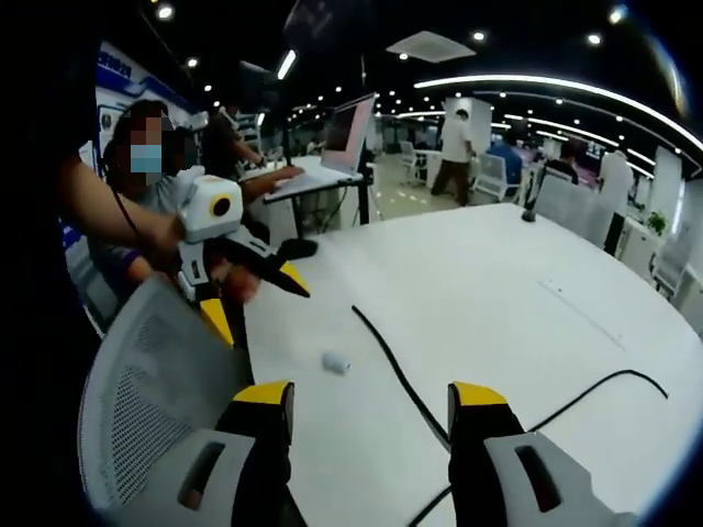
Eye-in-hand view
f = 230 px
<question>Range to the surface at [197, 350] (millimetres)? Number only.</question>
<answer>235</answer>
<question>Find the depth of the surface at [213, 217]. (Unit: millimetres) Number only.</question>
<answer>205</answer>
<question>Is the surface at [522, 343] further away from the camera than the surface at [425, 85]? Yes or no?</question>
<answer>no</answer>
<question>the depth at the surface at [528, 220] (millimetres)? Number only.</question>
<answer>757</answer>
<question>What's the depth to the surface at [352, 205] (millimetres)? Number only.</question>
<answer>2012</answer>
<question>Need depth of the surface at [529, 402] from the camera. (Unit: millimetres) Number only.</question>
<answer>205</answer>
